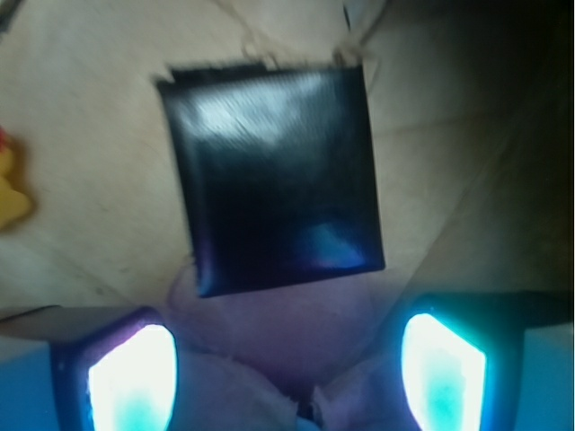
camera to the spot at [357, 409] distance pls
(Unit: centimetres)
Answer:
8.6 centimetres.
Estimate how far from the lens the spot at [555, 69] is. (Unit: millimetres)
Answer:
79 millimetres.
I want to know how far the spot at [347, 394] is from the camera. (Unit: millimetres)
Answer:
88 millimetres.
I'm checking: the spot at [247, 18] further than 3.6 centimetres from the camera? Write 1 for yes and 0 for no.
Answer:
1
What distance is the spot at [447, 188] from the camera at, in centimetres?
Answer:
8.6 centimetres.
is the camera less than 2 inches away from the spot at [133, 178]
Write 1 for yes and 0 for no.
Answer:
0
